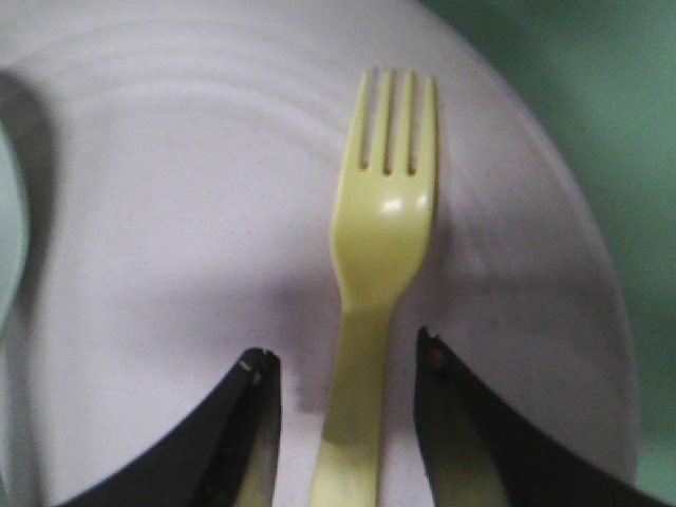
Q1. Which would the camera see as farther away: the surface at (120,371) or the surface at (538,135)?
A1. the surface at (120,371)

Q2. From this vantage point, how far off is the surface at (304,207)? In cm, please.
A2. approximately 14.1 centimetres

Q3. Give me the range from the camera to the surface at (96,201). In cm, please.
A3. approximately 14.9 centimetres

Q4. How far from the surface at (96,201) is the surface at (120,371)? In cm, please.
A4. approximately 5.0 centimetres

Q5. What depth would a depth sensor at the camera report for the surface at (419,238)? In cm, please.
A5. approximately 12.8 centimetres

